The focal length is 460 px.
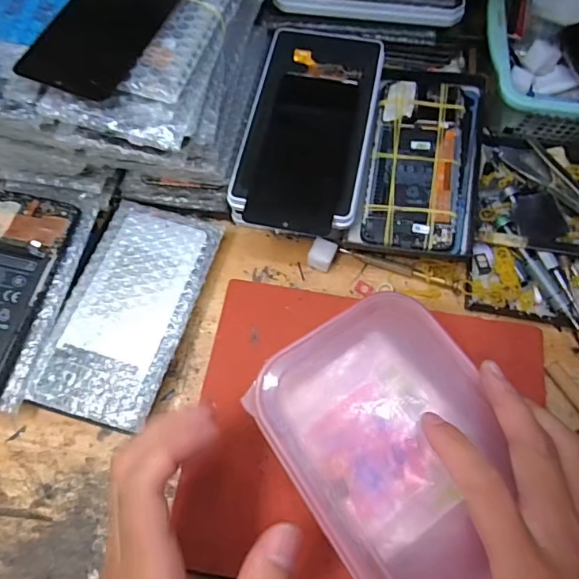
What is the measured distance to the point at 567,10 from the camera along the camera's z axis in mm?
405

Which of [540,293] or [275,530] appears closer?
[275,530]

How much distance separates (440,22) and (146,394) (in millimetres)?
388

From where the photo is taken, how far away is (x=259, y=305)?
36.8cm

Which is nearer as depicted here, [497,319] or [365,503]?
[365,503]

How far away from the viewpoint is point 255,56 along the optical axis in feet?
1.30

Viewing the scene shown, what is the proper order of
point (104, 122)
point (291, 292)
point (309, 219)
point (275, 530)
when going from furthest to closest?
point (291, 292) → point (309, 219) → point (104, 122) → point (275, 530)

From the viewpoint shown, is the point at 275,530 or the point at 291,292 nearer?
the point at 275,530

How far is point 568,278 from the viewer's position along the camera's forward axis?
1.175 feet

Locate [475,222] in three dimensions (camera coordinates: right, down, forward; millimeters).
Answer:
(159, -57, 383)

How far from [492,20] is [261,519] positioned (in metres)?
0.43

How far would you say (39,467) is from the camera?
336 mm

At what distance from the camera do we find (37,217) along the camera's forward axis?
0.37 metres

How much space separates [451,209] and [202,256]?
0.20 metres

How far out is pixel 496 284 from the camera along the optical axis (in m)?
0.36

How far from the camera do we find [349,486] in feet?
0.95

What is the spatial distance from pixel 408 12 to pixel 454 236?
20.8 centimetres

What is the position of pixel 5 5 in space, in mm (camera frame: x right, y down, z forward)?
(-191, -192, 309)

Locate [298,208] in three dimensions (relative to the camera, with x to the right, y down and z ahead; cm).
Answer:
(0.7, -6.1, 34.3)

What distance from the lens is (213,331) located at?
367mm

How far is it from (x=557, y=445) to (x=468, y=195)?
0.19 metres

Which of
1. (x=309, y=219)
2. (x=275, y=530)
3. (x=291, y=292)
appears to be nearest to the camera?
(x=275, y=530)

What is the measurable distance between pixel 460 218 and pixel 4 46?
33.6 centimetres
